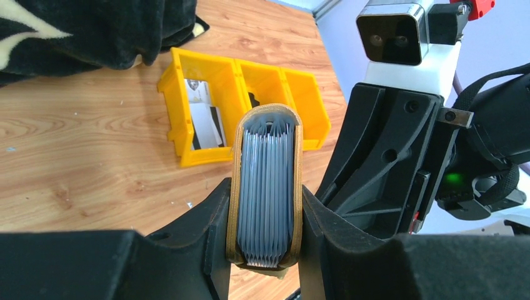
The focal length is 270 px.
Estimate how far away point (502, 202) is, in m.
0.250
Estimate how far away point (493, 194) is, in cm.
23.7
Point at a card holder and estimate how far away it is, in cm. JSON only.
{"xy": [264, 230], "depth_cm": 11.1}
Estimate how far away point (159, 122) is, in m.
0.445
